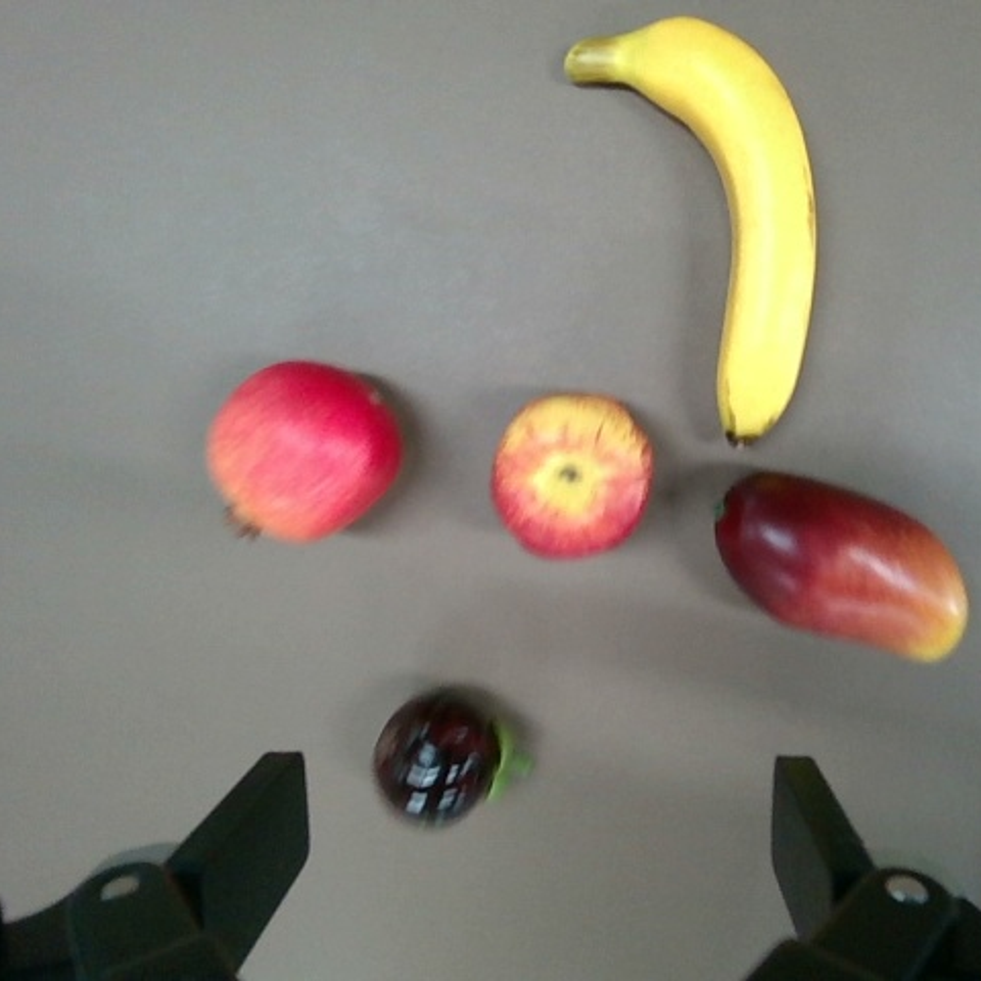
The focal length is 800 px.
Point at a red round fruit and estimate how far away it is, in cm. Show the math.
Location: (303, 450)
Opposite edges: (219, 490), (385, 407)
Apparent size = sqrt((385 - 219)^2 + (490 - 407)^2) = 186 px
Real size: about 7.8 cm
Depth = focal length * real size / apparent size = 800 * 7.8 / 186 = 33.5 cm
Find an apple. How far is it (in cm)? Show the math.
Location: (571, 471)
Opposite edges: (572, 395), (572, 556)
Apparent size = 556 - 395 = 161 px
Real size: about 6.7 cm
Depth = focal length * real size / apparent size = 800 * 6.7 / 161 = 33.3 cm
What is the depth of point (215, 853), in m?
0.115
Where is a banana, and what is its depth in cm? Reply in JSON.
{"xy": [685, 62], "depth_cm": 32.8}
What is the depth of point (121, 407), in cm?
38.8
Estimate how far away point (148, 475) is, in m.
0.392
